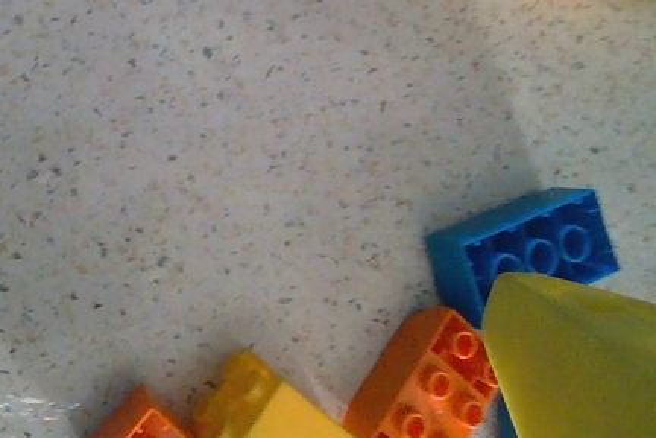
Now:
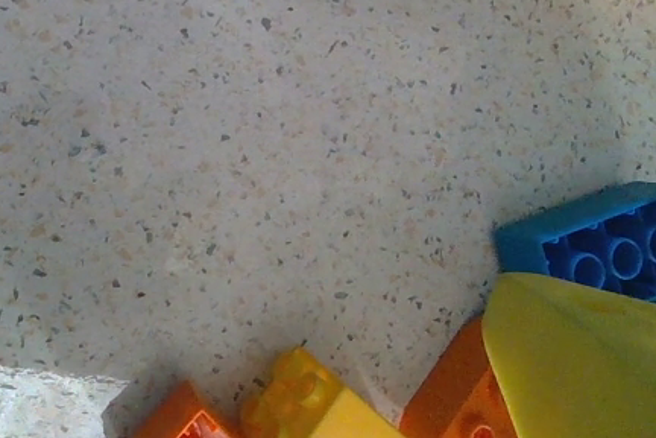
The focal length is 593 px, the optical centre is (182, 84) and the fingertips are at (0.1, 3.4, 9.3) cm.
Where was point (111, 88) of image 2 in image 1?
[66, 116]
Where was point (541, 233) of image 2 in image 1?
[467, 236]
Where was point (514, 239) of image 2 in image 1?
[443, 243]
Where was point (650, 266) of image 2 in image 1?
[565, 264]
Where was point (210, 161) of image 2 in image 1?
[158, 180]
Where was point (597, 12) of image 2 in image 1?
[512, 32]
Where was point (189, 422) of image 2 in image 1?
[141, 420]
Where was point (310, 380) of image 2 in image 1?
[252, 377]
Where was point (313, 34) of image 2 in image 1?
[251, 60]
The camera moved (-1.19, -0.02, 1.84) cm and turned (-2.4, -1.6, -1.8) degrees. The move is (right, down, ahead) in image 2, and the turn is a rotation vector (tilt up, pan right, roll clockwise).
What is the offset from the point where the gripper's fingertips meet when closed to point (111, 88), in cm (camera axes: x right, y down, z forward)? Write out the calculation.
Match in image 1: (66, 116)
Lens distortion: small
Without the rotation = (66, 116) rotated by (2.4, 1.6, 1.8) degrees = (83, 88)
Disparity in x = 83 - 111 = -28 px
Pixels from centre = 83 - 182 = -99 px
Depth = (focal length * move right - pixels from centre * move ahead) / disparity = (593 * (-1.19) - (-99) * 1.84) / (-28) = (-705.67 - (-182.16)) / (-28) = -523.51 / (-28) = 18.7 cm
Right of the camera = (x - centre x) * depth / focal length = (111 - 182) * 18.7 / 593 = -2.2 cm
Down from the camera = (y - centre y) * depth / focal length = (88 - 84) * 18.7 / 593 = 0.1 cm
From the fingertips = (right, down, depth) - fingertips = (-2.2, 0.1, 18.7) - (0.1, 3.4, 9.3) = (-2.3, -3.3, 9.4) cm
Between the fingers? no
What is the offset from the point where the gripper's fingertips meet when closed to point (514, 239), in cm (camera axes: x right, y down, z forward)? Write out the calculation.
Match in image 1: (443, 243)
Lens distortion: small
Without the rotation = (443, 243) rotated by (2.4, 1.6, 1.8) degrees = (455, 227)
Disparity in x = 455 - 514 = -59 px
Pixels from centre = 455 - 182 = 273 px
Depth = (focal length * move right - pixels from centre * move ahead) / disparity = (593 * (-1.19) - 273 * 1.84) / (-59) = (-705.67 - 502.32) / (-59) = -1207.99 / (-59) = 20.5 cm
Right of the camera = (x - centre x) * depth / focal length = (514 - 182) * 20.5 / 593 = 11.5 cm
Down from the camera = (y - centre y) * depth / focal length = (239 - 84) * 20.5 / 593 = 5.4 cm
From the fingertips = (right, down, depth) - fingertips = (11.5, 5.4, 20.5) - (0.1, 3.4, 9.3) = (11.4, 2.0, 11.2) cm
Between the fingers? no
